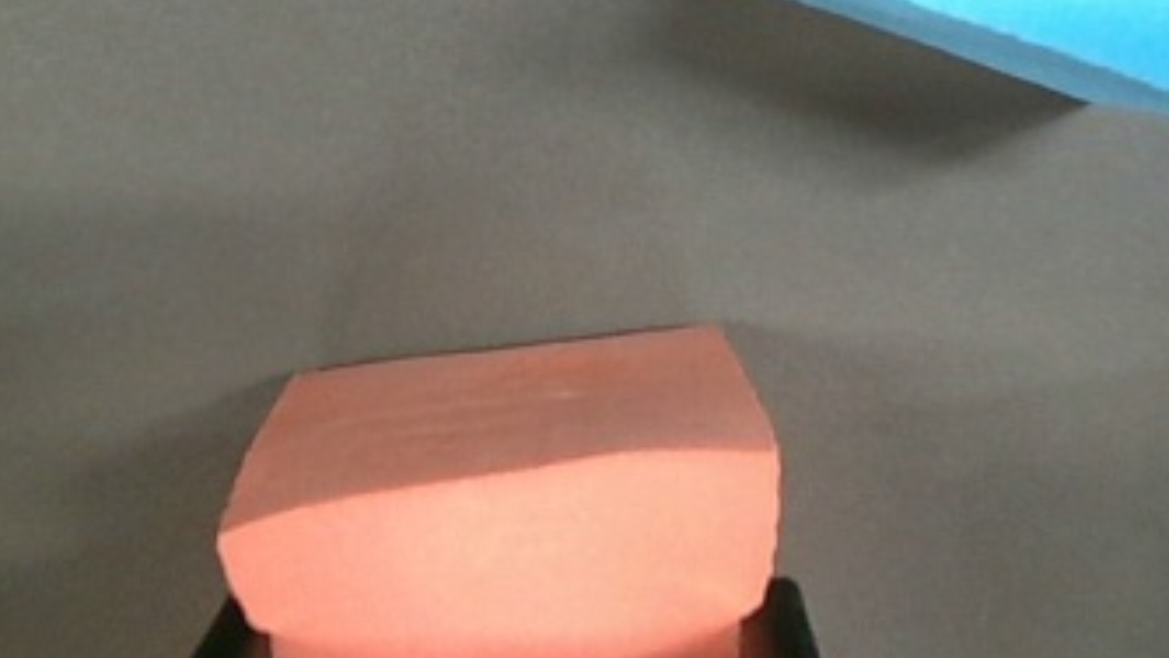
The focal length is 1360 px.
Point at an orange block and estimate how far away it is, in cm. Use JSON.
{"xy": [498, 561], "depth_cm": 13.9}
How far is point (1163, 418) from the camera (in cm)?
21.2
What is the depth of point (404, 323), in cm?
20.4
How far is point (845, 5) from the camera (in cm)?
18.0
